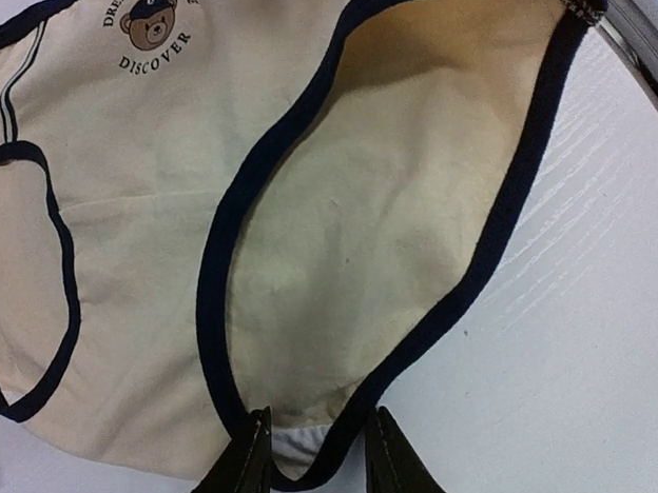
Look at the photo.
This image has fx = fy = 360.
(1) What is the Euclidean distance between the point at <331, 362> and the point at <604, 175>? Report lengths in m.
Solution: That's roughly 0.100 m.
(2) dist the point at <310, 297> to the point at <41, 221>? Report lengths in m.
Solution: Roughly 0.111 m.
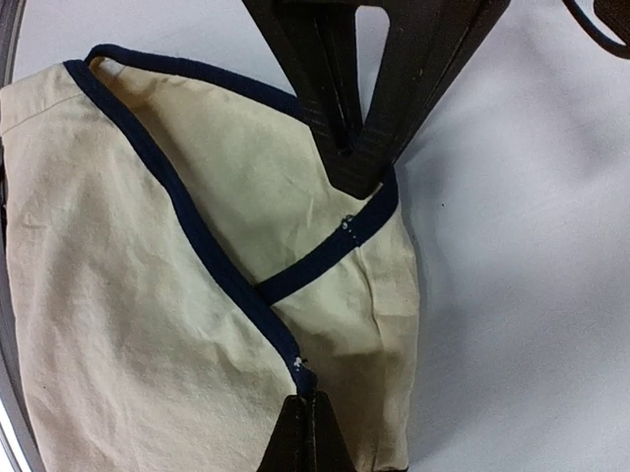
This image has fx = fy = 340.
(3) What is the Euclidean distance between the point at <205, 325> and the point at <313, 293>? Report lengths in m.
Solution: That's roughly 0.039 m.
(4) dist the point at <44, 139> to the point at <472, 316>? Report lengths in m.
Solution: Roughly 0.194 m.
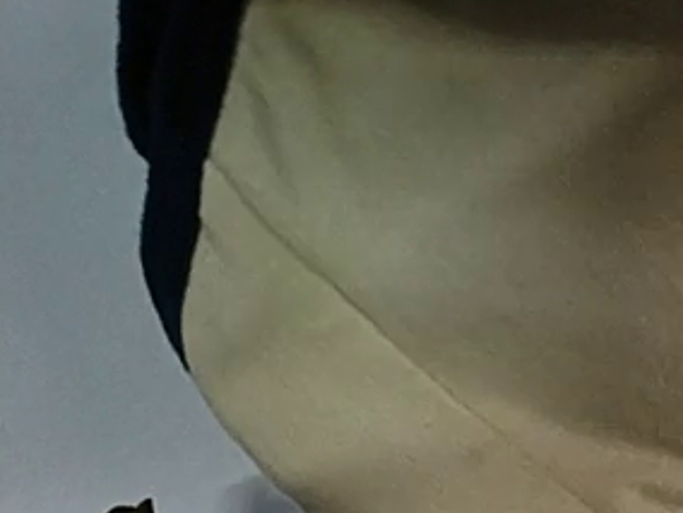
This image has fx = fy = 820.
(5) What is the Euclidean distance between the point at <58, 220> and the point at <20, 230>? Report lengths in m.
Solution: That's roughly 0.016 m.
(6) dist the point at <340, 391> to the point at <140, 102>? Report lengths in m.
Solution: Roughly 0.055 m.
